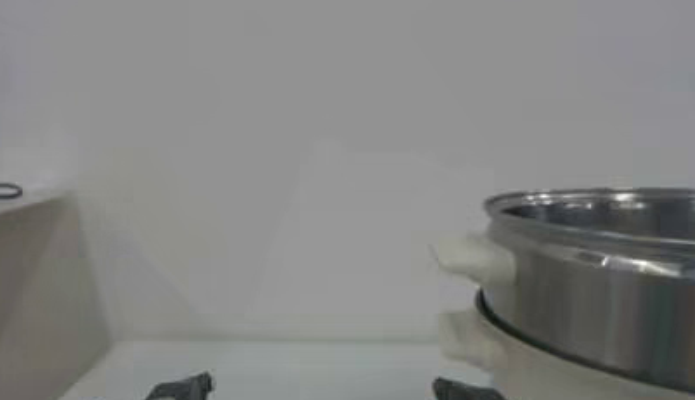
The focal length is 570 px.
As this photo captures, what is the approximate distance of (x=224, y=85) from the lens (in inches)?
27.96

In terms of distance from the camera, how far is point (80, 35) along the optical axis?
2.313ft

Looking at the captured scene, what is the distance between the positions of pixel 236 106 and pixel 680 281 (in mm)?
546

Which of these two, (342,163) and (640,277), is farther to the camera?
(342,163)

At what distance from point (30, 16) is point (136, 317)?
406 mm

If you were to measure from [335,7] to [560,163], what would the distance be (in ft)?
1.08

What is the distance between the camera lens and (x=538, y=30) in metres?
0.70

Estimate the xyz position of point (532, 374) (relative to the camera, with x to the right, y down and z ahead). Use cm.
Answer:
(11.2, 10.6, 34.7)

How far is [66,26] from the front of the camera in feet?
2.31

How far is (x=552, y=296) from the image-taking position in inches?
13.09

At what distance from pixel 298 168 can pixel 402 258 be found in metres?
0.17

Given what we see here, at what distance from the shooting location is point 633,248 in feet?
0.97

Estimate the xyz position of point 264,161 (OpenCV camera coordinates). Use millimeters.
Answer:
(-106, -47, 718)

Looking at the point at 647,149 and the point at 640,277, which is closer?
the point at 640,277

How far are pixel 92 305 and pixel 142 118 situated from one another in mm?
260

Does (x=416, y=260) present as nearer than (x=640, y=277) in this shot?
No

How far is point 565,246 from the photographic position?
32.4cm

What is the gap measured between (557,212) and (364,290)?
29.4 centimetres

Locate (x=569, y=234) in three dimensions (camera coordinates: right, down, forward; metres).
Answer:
(0.121, 0.020, 0.321)

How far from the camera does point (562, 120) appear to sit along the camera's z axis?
0.71 meters

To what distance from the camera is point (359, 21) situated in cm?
70.4
